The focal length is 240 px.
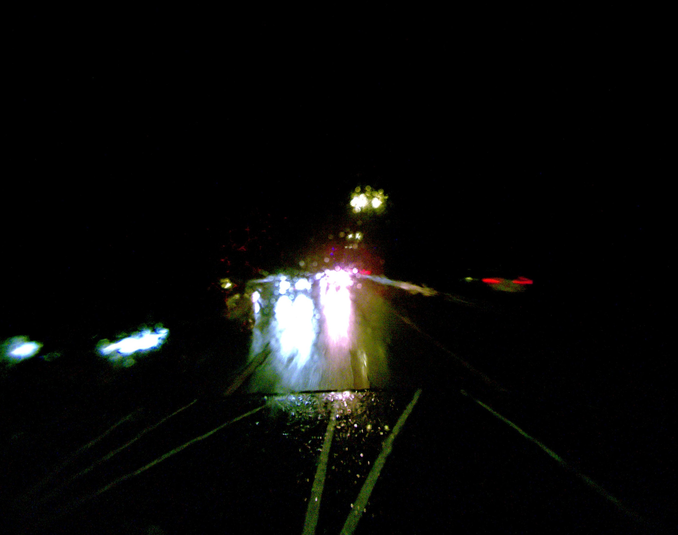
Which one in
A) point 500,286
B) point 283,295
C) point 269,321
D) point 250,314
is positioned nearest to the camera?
point 250,314

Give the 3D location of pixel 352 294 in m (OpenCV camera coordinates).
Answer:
(0.82, 1.62, 16.23)

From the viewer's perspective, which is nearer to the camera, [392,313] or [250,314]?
[250,314]

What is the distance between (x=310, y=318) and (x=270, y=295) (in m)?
8.98

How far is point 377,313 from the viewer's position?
29.6 ft

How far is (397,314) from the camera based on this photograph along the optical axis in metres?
8.66

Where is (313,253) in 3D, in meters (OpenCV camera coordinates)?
(-8.89, -5.65, 78.08)

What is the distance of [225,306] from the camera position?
17.3 feet

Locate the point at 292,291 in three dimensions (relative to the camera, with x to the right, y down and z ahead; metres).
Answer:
(-3.30, 1.46, 16.37)

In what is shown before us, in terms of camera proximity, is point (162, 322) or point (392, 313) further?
point (392, 313)

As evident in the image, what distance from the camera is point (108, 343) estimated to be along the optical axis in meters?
2.94

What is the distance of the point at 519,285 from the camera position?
29.7 ft

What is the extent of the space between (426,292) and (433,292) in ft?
1.21

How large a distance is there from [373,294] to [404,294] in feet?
9.21

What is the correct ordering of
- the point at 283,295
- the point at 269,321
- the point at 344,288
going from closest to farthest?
the point at 269,321
the point at 283,295
the point at 344,288

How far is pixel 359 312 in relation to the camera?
9.23 m

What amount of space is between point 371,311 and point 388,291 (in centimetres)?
659

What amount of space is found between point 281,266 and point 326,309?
45.9 m

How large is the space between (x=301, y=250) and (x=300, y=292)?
3792 cm

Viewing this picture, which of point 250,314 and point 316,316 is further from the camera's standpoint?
point 316,316

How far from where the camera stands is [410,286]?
13.4 m

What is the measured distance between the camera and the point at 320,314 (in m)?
9.20

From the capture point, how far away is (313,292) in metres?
18.2
